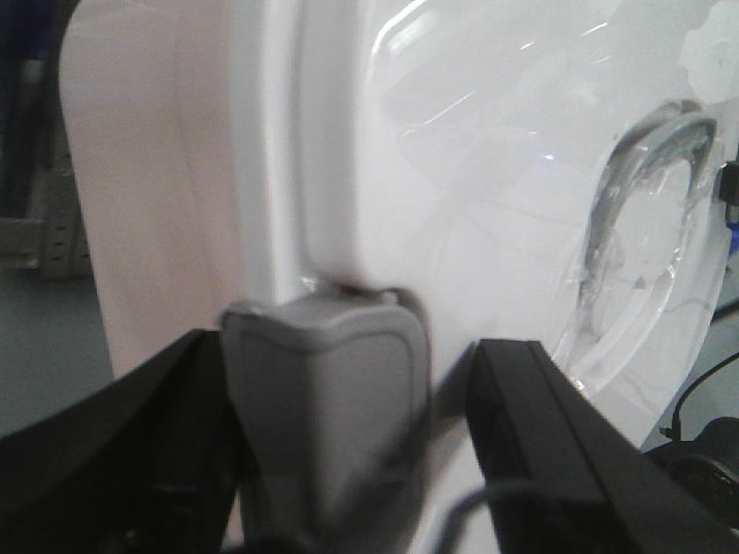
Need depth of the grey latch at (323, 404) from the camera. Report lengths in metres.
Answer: 0.088 metres
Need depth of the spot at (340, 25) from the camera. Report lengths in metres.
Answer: 0.086 metres
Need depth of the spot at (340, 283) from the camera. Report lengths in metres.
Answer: 0.096 metres
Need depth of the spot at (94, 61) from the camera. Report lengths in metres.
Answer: 0.164 metres
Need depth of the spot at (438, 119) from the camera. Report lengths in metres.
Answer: 0.104 metres
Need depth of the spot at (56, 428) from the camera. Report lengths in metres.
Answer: 0.073 metres
